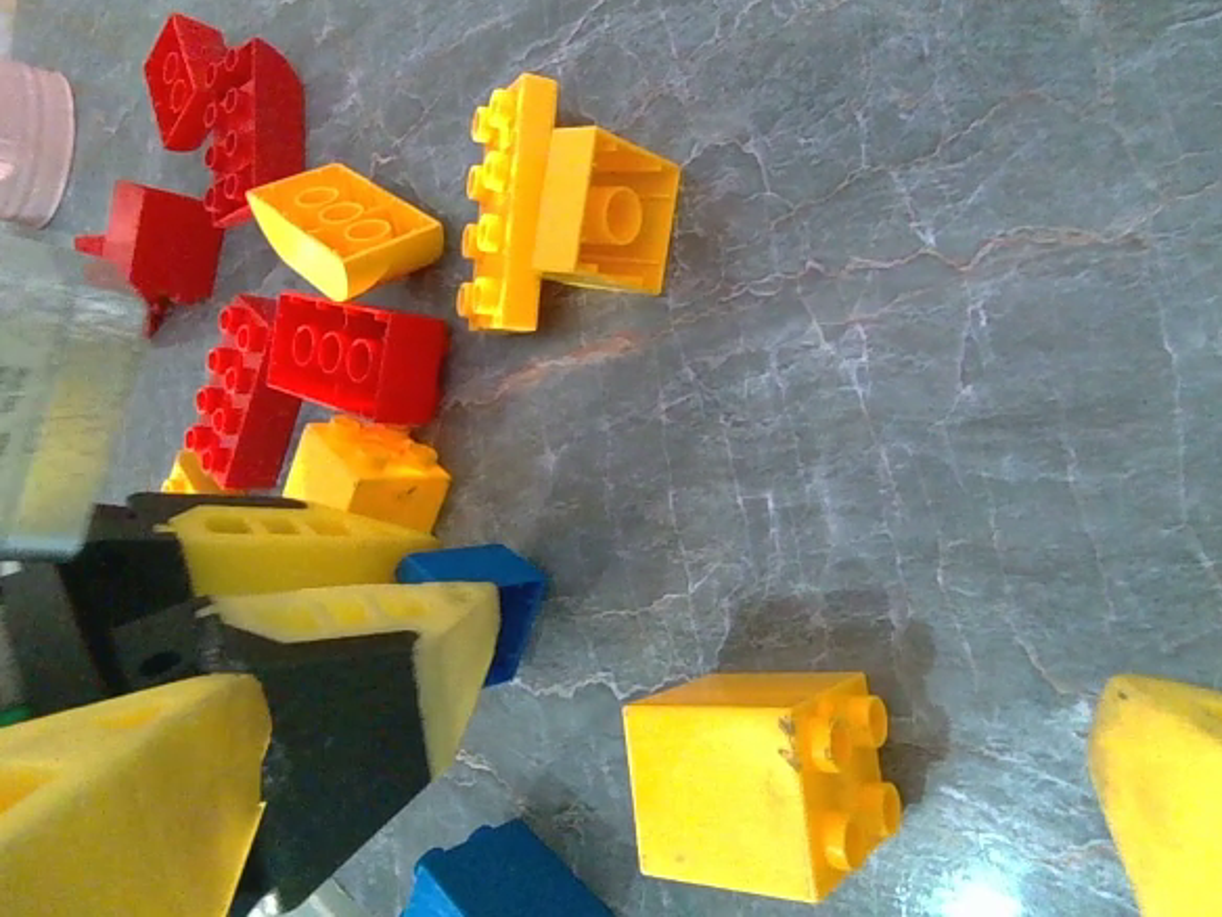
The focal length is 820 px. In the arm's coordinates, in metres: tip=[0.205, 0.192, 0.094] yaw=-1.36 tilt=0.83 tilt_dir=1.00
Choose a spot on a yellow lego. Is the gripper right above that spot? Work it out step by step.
Yellow lego: at (754, 784)
Spot straight below the gripper: (937, 622)
Error right in the image ≈ -0.022 m
Error up in the image ≈ -0.026 m
Image right, in the arm's axes = (cos(yaw), sin(yaw)) = (cos(-1.36), sin(-1.36)) = (0.209, -0.978)
Image up, in the arm's axes = (-sin(yaw), cos(yaw)) = (0.978, 0.209)
Move = error right × image right + error up × image up = -0.022 × (0.209, -0.978) + (-0.026) × (0.978, 0.209) = (-0.030, 0.016) m
Goal = tip + move = (0.205, 0.192) + (-0.030, 0.016) = (0.175, 0.208) m
Length of the move = √((-0.030)² + 0.016²) = 0.034 m
Lined up (within 0.02 m)? 0.034 ≥ 0.02, so no
